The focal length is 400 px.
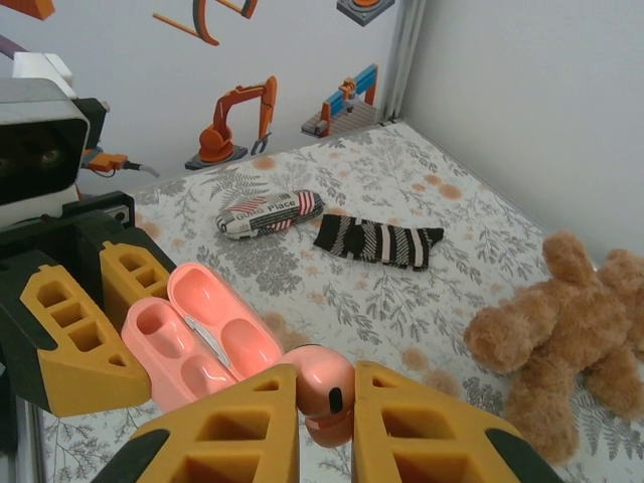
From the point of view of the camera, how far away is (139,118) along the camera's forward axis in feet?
2.110

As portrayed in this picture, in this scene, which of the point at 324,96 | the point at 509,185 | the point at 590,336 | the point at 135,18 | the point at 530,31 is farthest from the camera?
the point at 324,96

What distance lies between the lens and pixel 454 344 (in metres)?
0.482

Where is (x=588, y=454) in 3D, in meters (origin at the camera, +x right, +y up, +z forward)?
(0.272, -0.220, 0.404)

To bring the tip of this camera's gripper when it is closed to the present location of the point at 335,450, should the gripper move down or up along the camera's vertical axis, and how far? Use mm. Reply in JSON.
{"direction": "down", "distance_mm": 173}

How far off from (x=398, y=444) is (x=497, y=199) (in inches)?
27.51

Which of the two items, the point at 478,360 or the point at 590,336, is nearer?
the point at 478,360

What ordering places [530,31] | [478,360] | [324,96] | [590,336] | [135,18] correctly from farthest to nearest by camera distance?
[324,96]
[530,31]
[135,18]
[590,336]
[478,360]

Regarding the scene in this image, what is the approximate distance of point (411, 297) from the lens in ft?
1.731

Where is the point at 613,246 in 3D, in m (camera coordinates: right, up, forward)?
(0.437, -0.008, 0.591)

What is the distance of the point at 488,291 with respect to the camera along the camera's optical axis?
1.784ft

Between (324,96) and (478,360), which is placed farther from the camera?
(324,96)

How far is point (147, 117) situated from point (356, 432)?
69.5cm

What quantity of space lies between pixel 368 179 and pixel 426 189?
0.101 metres

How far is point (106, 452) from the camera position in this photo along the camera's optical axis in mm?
374

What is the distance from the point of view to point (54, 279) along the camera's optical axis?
158mm

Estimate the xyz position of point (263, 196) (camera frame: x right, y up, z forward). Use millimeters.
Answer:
(-92, 67, 608)

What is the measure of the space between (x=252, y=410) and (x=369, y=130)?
2.605 feet

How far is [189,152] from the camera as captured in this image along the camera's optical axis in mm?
733

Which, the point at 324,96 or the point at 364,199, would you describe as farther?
the point at 324,96

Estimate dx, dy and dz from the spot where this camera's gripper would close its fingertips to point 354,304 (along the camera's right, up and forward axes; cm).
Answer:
(4.0, -4.8, 42.0)

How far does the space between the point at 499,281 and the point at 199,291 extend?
49.5cm

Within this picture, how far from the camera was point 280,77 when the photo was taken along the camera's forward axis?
72.5 cm

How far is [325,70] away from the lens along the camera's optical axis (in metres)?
0.764

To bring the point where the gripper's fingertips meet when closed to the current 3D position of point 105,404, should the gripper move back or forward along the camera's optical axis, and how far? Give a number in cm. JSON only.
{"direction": "forward", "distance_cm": 5.9}

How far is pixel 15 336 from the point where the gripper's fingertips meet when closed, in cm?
12.6

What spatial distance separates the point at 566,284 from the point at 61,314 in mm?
477
